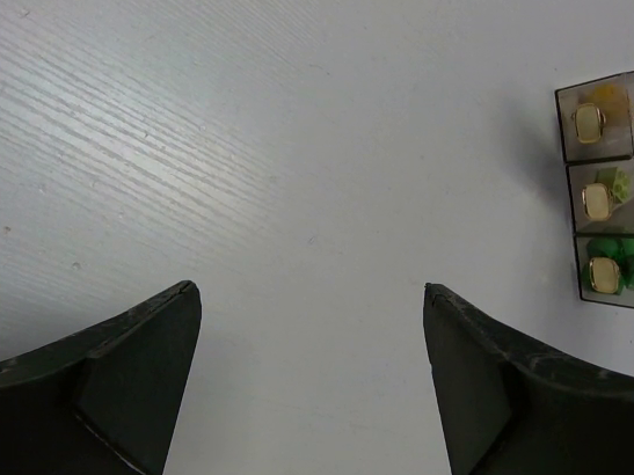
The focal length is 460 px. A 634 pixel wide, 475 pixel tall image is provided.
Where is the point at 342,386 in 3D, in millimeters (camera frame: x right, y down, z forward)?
(19, 108, 327)

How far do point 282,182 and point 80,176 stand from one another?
0.383ft

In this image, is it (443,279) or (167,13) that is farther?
(443,279)

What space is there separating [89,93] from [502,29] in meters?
0.361

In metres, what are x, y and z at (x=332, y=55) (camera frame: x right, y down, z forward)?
(0.011, -0.126, 0.315)

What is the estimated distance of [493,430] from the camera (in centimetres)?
8.5

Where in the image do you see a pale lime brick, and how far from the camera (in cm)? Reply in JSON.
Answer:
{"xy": [621, 183], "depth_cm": 43.9}

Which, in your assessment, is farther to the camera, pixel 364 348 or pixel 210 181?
pixel 364 348

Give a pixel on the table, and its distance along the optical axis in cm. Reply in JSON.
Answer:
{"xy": [311, 97], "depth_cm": 30.6}

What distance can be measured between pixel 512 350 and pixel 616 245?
46.4cm

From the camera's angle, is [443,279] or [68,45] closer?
[68,45]

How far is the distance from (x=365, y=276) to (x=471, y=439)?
238 millimetres

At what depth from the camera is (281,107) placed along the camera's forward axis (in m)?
0.294

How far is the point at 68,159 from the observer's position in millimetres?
230

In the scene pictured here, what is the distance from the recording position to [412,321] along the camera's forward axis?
1.192 ft

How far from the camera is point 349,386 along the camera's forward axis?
1.084 feet

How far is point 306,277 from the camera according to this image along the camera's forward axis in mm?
308

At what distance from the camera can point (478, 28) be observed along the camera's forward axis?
1.303 feet

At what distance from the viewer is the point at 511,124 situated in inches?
16.87
